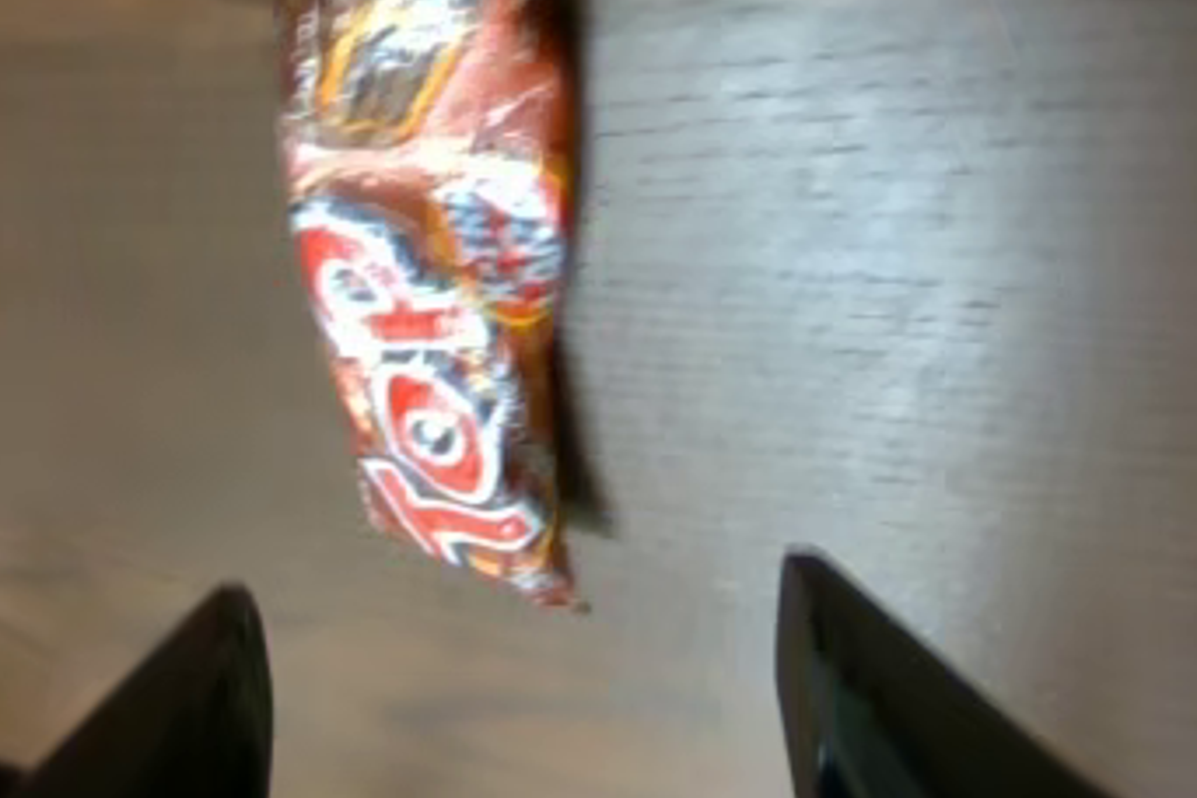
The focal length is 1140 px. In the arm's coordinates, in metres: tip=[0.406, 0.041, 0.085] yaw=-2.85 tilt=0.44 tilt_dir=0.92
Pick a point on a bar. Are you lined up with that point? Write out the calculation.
Bar: at (425, 215)
Going straight down, the gripper lands at: (722, 92)
Offset right in the image ≈ -0.039 m
Offset up in the image ≈ -0.019 m
Image right, in the arm's axes = (cos(yaw), sin(yaw)) = (cos(-2.85), sin(-2.85)) = (-0.958, -0.287)
Image up, in the arm's axes = (-sin(yaw), cos(yaw)) = (0.287, -0.958)
Move = offset right × image right + offset up × image up = -0.039 × (-0.958, -0.287) + (-0.019) × (0.287, -0.958) = (0.032, 0.029) m
Goal = tip + move = (0.406, 0.041) + (0.032, 0.029) = (0.438, 0.070) m
Distance to move = √(0.032² + 0.029²) = 0.043 m
Lined up (within 0.02 m)? 0.043 ≥ 0.02, so no
